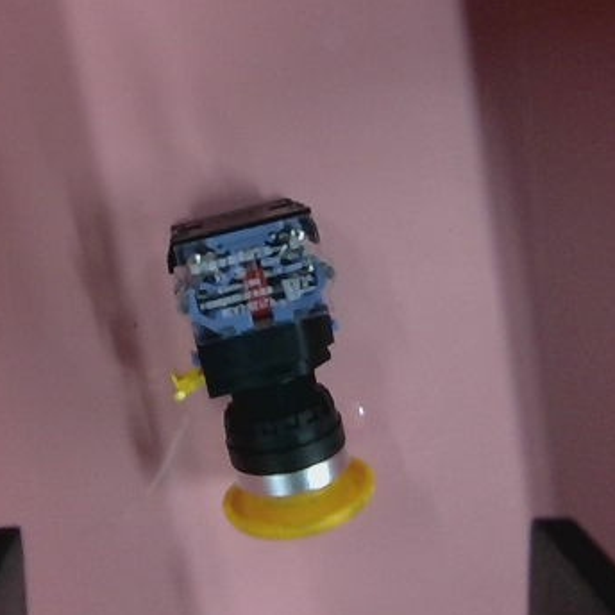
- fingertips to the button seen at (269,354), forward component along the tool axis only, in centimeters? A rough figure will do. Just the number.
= 3
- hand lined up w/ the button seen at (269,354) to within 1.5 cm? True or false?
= False.
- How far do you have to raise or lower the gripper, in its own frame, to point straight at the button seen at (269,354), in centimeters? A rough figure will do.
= 3 up
